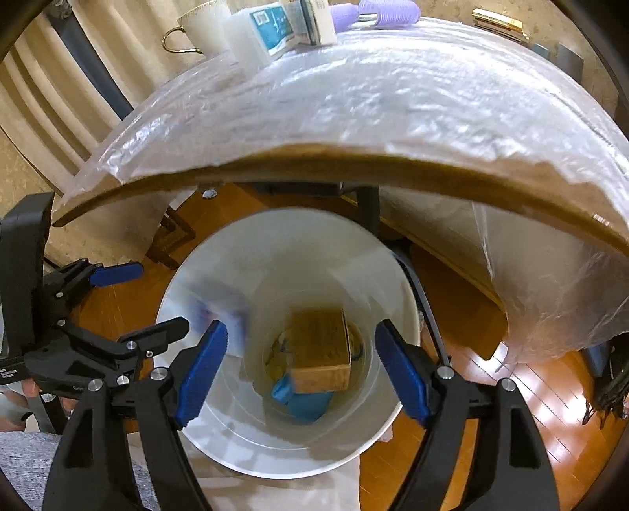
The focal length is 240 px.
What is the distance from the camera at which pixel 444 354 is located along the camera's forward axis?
66.8 centimetres

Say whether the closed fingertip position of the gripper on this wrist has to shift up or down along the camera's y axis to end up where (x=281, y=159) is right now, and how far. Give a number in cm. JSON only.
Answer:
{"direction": "up", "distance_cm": 7.1}

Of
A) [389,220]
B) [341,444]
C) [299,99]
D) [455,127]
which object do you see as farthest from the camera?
[389,220]

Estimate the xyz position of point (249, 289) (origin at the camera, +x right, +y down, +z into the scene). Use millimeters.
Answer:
(-76, 35, 335)

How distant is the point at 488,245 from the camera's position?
1.431 feet

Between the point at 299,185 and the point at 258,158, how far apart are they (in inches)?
4.41

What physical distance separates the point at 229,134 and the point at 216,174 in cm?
2.1

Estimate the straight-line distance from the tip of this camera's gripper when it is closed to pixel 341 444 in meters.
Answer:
0.136

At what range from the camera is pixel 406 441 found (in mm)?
610

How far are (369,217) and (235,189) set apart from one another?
40.74 inches

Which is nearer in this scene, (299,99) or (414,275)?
(299,99)

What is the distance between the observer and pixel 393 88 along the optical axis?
0.079m

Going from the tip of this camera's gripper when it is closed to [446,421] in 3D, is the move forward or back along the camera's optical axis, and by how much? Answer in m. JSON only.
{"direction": "back", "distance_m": 0.080}

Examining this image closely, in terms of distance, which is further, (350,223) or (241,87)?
(350,223)

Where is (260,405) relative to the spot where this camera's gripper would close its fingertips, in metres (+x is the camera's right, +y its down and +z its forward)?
(-0.061, 0.161, 0.167)

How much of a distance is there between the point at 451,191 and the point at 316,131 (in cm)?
4.9

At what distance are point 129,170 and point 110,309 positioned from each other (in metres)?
1.723

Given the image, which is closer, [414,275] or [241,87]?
[241,87]

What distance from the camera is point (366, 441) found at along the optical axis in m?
0.148

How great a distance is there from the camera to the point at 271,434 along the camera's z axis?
231mm

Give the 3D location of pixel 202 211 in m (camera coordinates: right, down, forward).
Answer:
(-0.633, -0.336, 1.406)

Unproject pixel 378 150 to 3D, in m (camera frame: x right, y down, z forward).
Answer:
(0.022, -0.033, 0.063)

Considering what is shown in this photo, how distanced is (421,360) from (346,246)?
7.19 inches

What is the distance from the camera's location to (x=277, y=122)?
0.086 metres

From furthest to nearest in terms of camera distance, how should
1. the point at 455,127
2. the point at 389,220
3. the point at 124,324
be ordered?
the point at 124,324 > the point at 389,220 > the point at 455,127

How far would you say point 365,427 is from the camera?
173 millimetres

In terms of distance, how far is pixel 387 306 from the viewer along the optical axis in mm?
221
